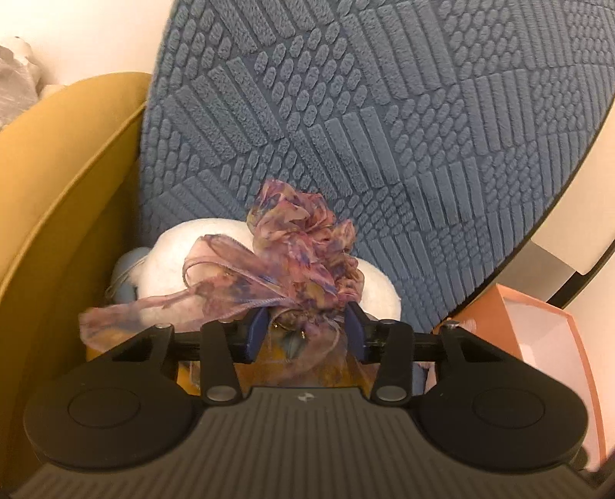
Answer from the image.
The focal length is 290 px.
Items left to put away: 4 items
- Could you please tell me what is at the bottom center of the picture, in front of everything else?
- a black robotic gripper
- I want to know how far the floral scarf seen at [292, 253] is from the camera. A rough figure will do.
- 16 centimeters
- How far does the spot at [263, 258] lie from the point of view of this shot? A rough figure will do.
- 16 centimeters
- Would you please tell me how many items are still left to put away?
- 4 items
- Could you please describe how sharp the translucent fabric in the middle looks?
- The fabric looks somewhat soft and slightly blurry.
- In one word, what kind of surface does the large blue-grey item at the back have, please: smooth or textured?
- Textured
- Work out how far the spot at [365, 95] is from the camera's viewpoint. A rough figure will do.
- 17 centimeters
